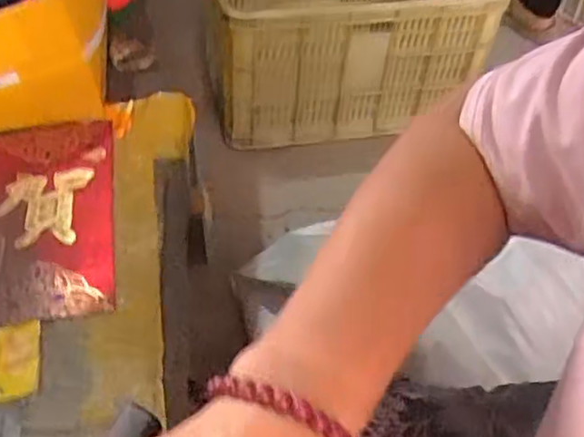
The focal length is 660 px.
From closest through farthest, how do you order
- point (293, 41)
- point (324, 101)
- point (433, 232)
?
point (433, 232), point (293, 41), point (324, 101)

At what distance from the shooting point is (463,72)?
1284mm

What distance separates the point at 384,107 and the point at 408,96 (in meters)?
0.05

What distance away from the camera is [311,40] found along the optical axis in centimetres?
116.9

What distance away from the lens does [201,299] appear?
98.3 centimetres

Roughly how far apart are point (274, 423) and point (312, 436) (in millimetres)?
15

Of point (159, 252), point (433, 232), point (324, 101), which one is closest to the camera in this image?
point (433, 232)

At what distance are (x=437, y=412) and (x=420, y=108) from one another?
941 millimetres

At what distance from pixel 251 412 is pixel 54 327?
0.16 meters

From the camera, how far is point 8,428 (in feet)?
1.08

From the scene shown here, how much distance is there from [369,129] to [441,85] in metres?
0.17

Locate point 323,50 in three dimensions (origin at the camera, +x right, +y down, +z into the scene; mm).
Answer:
(58, -305, 1195)

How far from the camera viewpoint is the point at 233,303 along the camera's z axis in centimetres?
100.2

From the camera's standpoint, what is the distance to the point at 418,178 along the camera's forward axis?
33.8 cm

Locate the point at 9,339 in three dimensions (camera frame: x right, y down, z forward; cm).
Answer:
(-15.5, 6.6, 35.9)

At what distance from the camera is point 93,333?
14.37 inches

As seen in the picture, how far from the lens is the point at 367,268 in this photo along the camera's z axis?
31.2cm

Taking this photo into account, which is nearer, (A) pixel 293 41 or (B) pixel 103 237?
(B) pixel 103 237

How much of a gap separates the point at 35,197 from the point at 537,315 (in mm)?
664

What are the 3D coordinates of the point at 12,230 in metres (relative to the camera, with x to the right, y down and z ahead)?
(-0.175, 0.008, 0.411)

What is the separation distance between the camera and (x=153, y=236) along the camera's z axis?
1.345ft

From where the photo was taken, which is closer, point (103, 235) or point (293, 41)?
point (103, 235)

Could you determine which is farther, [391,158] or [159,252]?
[159,252]
